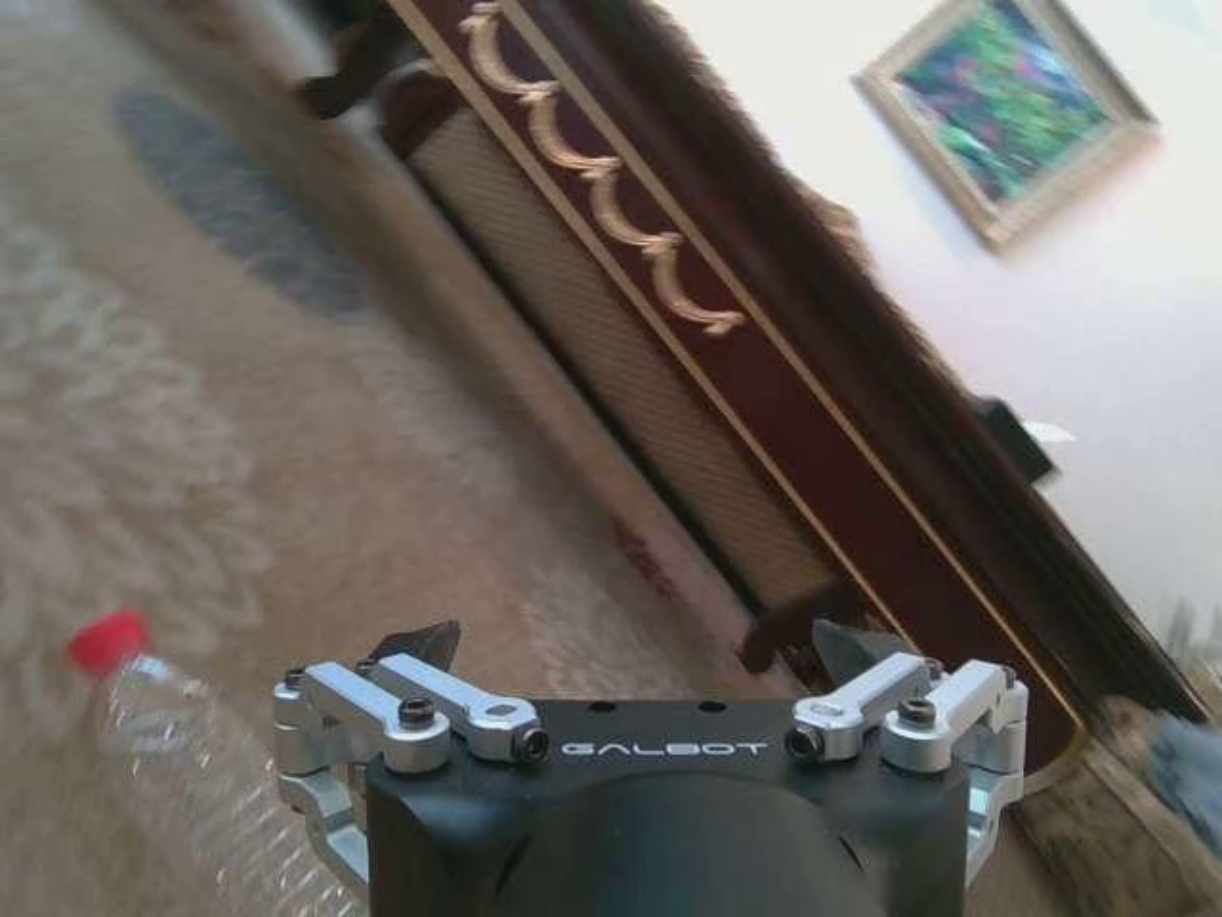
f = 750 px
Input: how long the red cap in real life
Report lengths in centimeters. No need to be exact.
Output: 4 cm
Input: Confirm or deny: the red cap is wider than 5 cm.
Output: No
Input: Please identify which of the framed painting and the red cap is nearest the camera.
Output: The red cap
